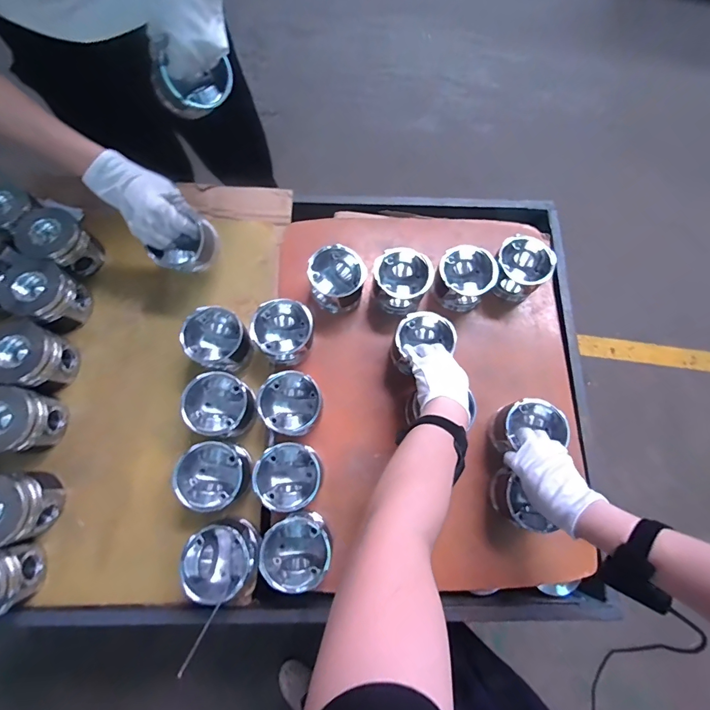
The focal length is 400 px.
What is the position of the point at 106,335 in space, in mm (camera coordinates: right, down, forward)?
(-429, -35, 698)

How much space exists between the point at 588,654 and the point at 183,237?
1425 millimetres

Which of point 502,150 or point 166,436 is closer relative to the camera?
point 166,436

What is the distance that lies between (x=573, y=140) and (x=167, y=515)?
205.1cm

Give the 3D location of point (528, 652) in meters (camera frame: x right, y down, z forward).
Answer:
(0.495, 0.847, 1.153)

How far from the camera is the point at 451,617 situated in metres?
0.60

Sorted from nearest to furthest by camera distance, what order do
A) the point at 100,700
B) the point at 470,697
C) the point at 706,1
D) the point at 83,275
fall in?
the point at 470,697 < the point at 83,275 < the point at 100,700 < the point at 706,1

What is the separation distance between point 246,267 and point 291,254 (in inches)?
3.46

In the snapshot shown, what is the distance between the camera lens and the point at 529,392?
678 millimetres

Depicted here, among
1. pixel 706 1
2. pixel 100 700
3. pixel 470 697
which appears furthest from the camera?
pixel 706 1

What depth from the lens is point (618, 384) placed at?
4.637 ft

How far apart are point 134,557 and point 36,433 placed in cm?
23.8

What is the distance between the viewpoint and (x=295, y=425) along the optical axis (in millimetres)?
606

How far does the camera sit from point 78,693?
1245 millimetres

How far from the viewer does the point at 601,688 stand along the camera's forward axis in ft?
3.86

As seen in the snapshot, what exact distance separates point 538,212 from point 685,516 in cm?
128.3

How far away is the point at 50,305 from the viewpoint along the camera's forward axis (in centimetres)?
63.5

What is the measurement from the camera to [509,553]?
2.082ft

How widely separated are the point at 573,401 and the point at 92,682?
63.03 inches

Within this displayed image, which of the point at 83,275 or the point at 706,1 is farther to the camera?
the point at 706,1

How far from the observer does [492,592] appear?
61.3 cm

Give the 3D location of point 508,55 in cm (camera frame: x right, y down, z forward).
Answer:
(68.1, -133.0, 172.9)

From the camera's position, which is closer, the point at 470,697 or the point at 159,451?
the point at 470,697
